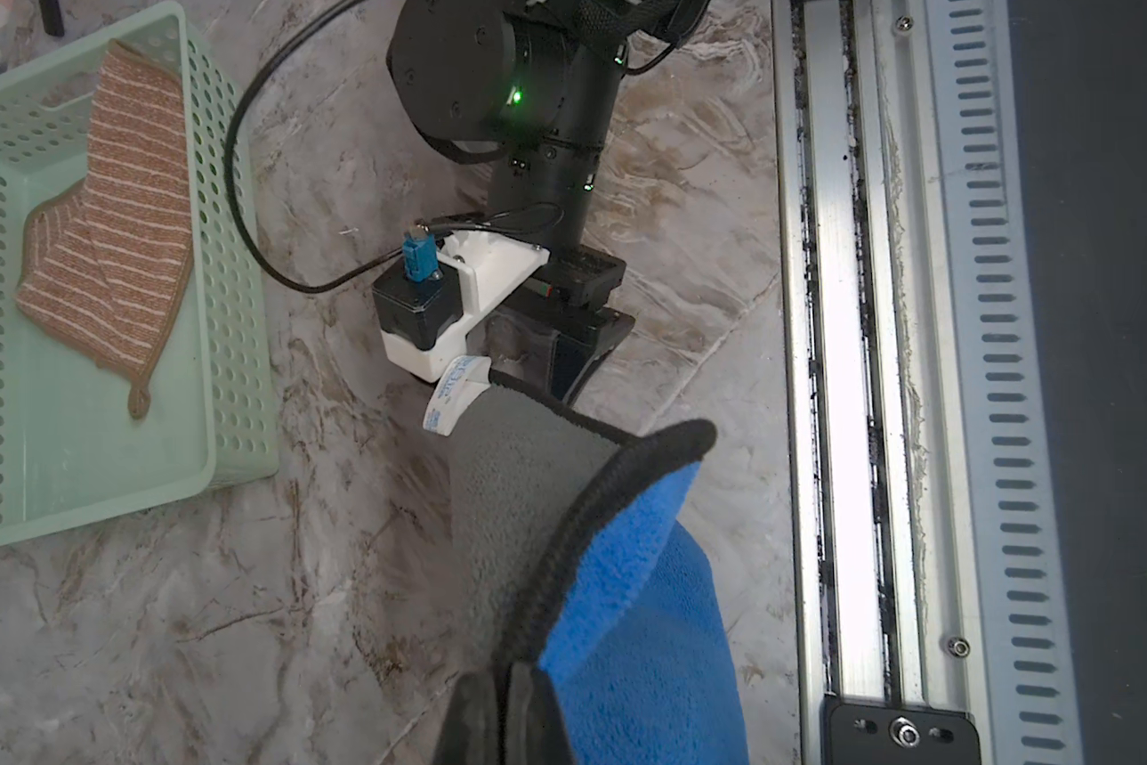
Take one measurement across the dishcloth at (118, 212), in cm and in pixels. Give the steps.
True span ≈ 22.0 cm
Edges: (76, 349), (164, 68)
Span in the image = √((164 - 76)² + (349 - 68)²) = 294 px
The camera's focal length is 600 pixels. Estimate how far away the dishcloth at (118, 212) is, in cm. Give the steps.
Depth = focal length · true span / span in the image = 600 · 22.0 / 294 = 44.9 cm
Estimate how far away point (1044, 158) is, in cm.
35.3
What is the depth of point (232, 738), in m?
0.398
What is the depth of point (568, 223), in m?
0.302
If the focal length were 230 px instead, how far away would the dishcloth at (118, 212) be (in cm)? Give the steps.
Depth = focal length · true span / span in the image = 230 · 22.0 / 294 = 17.2 cm
